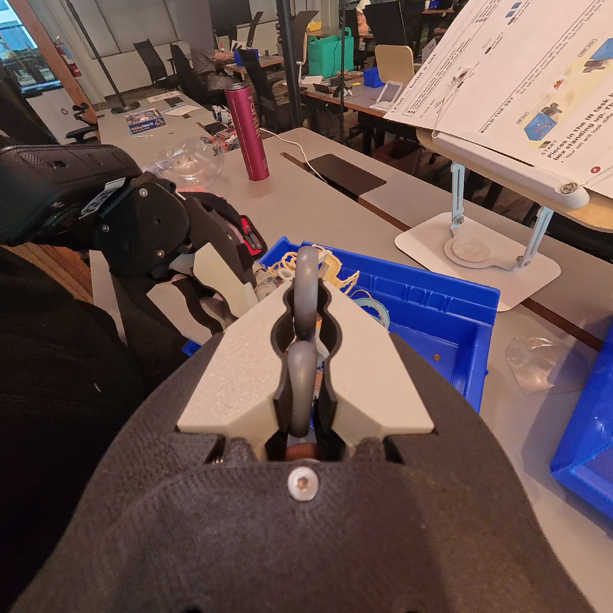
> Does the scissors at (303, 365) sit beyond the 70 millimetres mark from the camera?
Yes.
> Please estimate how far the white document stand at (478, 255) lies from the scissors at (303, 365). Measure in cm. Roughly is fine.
Approximately 46 centimetres.
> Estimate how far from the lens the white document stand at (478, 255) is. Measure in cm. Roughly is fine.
Approximately 44 centimetres.
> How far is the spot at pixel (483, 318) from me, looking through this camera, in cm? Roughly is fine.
Approximately 30 centimetres.
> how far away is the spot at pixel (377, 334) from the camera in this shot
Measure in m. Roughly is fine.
Approximately 0.09 metres.
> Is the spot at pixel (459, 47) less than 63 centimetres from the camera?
Yes.
